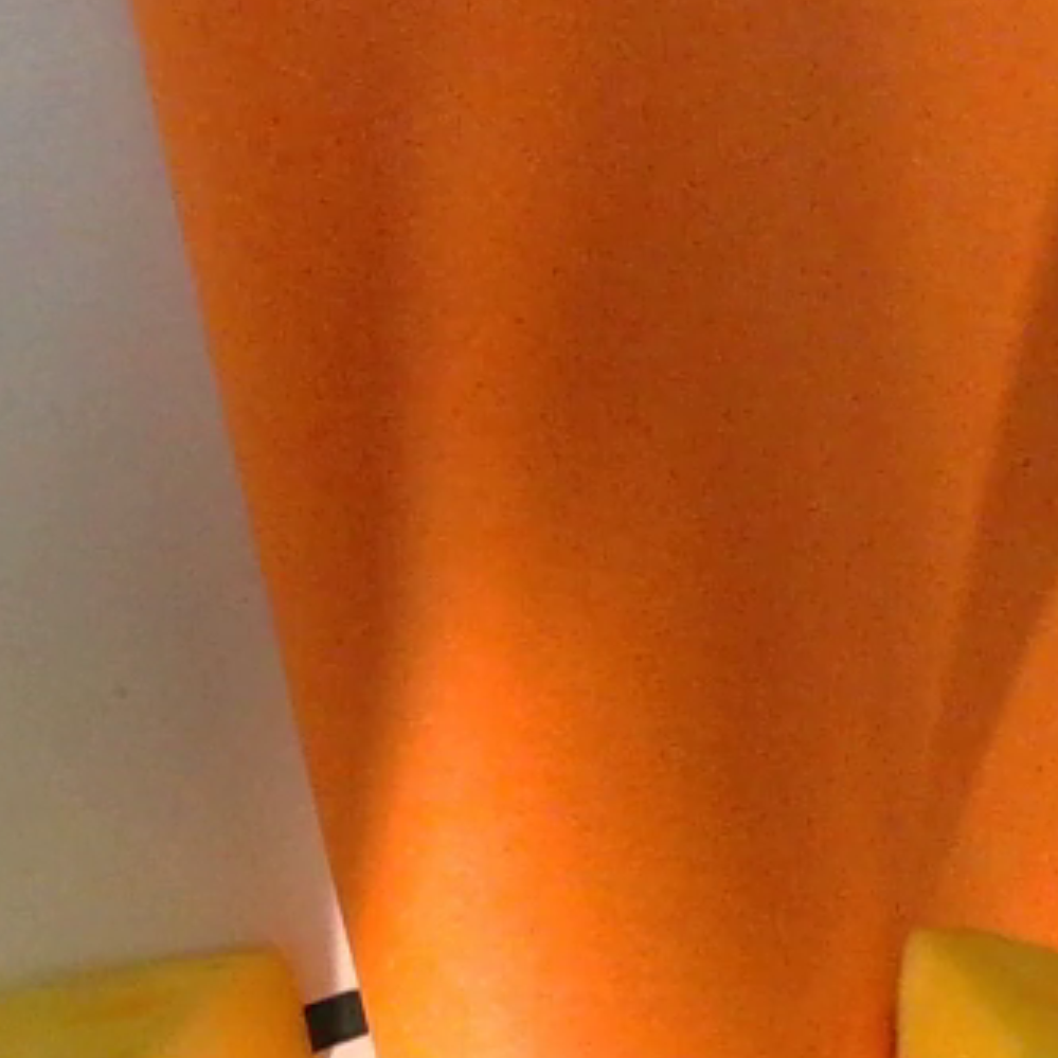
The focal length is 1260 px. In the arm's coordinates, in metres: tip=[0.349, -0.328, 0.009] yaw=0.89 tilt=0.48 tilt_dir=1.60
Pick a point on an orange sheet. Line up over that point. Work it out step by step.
Orange sheet: pixel (710, 157)
Spot straight below the gripper: (578, 986)
Gap right in the image ≈ 0.009 m
Gap up in the image ≈ 0.060 m
Image right, in the arm's axes = (cos(yaw), sin(yaw)) = (cos(0.89), sin(0.89)) = (0.629, 0.777)
Image up, in the arm's axes = (-sin(yaw), cos(yaw)) = (-0.777, 0.629)
Move = gap right · image right + gap up · image up = 0.009 · (0.629, 0.777) + 0.060 · (-0.777, 0.629) = (-0.041, 0.045) m
Target = tip + move = (0.349, -0.328) + (-0.041, 0.045) = (0.308, -0.283) m
Length of the move = √((-0.041)² + 0.045²) = 0.061 m
Lined up before the move (within 0.02 m)? 0.061 ≥ 0.02, so no
